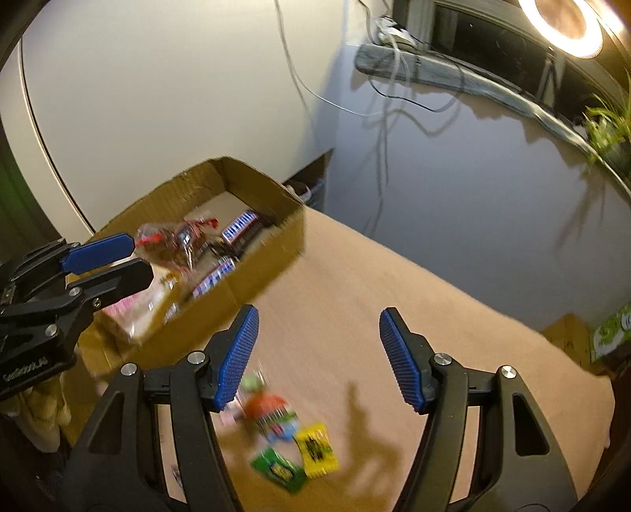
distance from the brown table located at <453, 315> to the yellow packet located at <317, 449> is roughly 183 mm
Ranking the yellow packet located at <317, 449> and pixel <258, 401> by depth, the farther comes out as pixel <258, 401>.
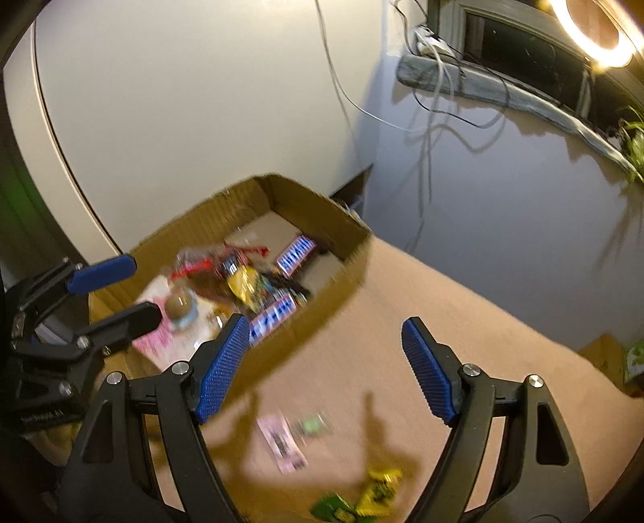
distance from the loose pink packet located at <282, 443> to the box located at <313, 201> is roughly 226 mm
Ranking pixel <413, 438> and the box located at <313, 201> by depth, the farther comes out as the box located at <313, 201>.
